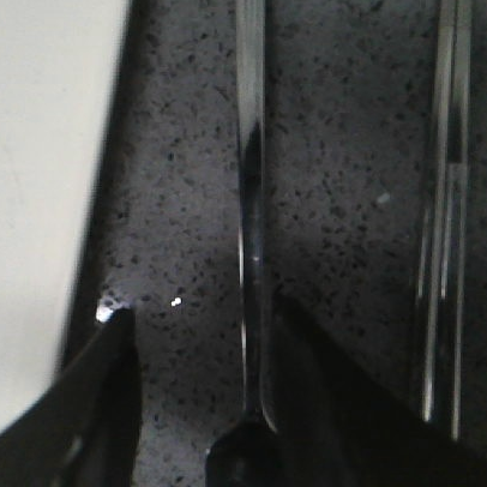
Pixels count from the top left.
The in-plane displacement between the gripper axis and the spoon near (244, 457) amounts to 0.9 centimetres to the right and 3.8 centimetres down.
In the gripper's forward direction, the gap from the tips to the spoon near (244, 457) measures 1.1 centimetres.
